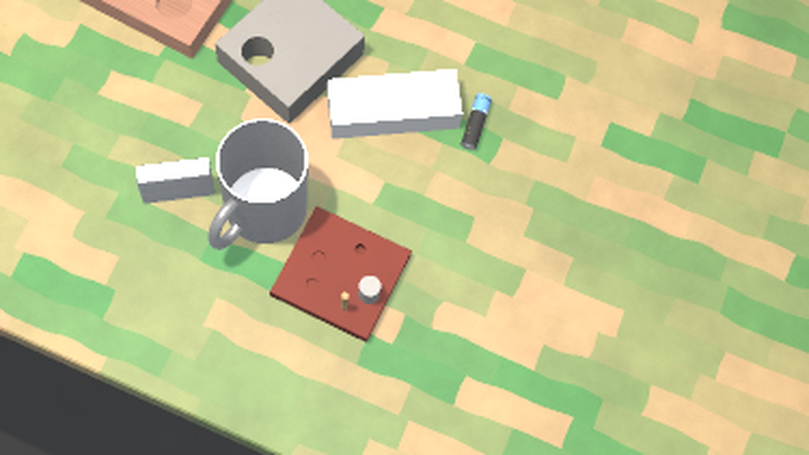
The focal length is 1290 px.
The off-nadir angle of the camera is 21 degrees.
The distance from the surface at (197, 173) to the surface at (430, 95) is 21 centimeters.
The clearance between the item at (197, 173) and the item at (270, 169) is 1 centimeter.
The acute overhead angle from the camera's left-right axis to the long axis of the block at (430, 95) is 7 degrees.
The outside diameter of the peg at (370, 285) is 2 centimeters.
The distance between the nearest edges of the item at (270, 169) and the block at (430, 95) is 5 centimeters.
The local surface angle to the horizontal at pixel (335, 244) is 1 degree.
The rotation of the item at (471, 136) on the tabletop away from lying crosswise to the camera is 73 degrees.
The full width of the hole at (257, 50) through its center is 3 centimeters.
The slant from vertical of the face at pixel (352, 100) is 90 degrees.
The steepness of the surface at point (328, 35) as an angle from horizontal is 0 degrees.
